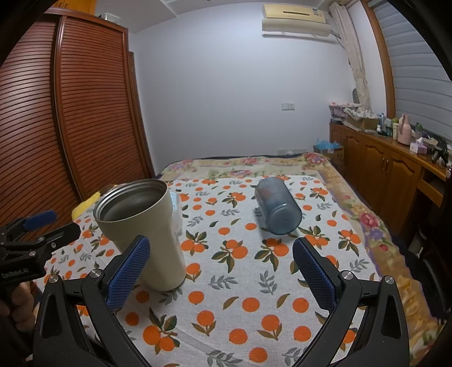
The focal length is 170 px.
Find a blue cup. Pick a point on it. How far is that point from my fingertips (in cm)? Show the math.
Where the fingertips would meet: pixel (223, 235), depth ≈ 12.9 cm
Blue cup: pixel (277, 209), depth ≈ 25.3 cm
Ahead = object depth − fingertip depth = 25.3 − 12.9 = 12.4 cm
Right of the fingertips ≈ 8.3 cm
Down from the fingertips ≈ -0.3 cm
Total distance = √(ahead² + right² + down²) = √(12.4² + 8.3² + (-0.3)²) = 14.9 cm
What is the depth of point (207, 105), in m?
2.040
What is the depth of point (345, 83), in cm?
157.2
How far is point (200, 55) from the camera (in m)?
1.734
